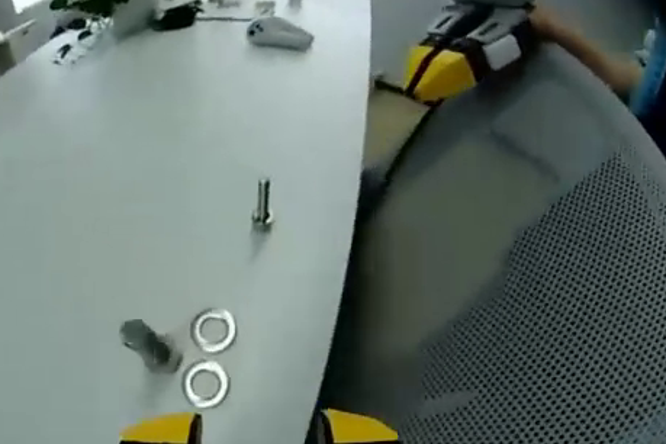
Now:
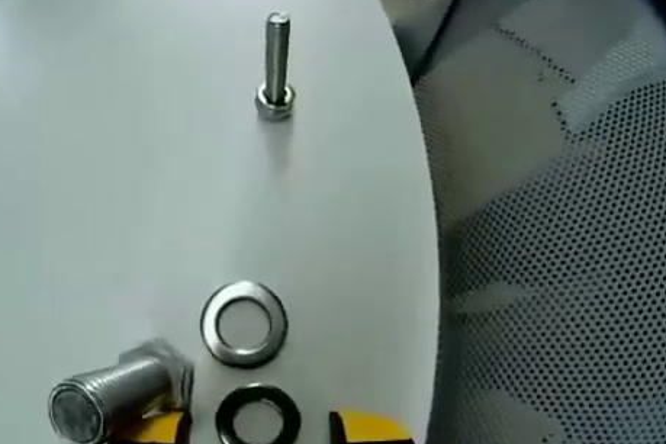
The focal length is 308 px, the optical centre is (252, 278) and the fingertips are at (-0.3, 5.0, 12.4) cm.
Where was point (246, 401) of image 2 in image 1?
[202, 371]
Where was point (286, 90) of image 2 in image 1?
[268, 215]
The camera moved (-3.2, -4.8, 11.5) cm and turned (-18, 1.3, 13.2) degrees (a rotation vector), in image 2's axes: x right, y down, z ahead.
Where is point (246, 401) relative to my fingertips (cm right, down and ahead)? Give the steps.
In image 1: (202, 371)
Lens distortion: small
With the camera's turn undone = (202, 371) rotated by (18, -1.3, -13.2) degrees = (208, 282)
Shift in y = 282 − 401 = -119 px
Pixels from centre = 282 − 278 = 4 px
Depth = (focal length × move down − pixels from centre × move ahead) / shift = (308 × (-4.8) − 4 × 11.5) / (-119) = (-1478.4 − 46) / (-119) = -1524.4 / (-119) = 12.8 cm
Right of the camera ≈ -0.3 cm
Down from the camera ≈ 5.5 cm
Offset = (right, down, depth) − fingertips = (-0.3, 5.5, 12.8) − (-0.3, 5.0, 12.4) = (0.0, 0.5, 0.4) cm
Would the fingertips close on that exact spot? yes
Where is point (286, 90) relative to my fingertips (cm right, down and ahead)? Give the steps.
In image 1: (268, 215)
Lens distortion: too large to triangulate
Depth by eye ≈ 13.3 cm
Right of the camera ≈ 1.7 cm
Down from the camera ≈ -9.4 cm
Offset = (right, down, depth) − fingertips = (1.7, -9.4, 13.3) − (-0.3, 5.0, 12.4) = (2.0, -14.4, 0.9) cm
Would the fingertips close on that exact spot? no
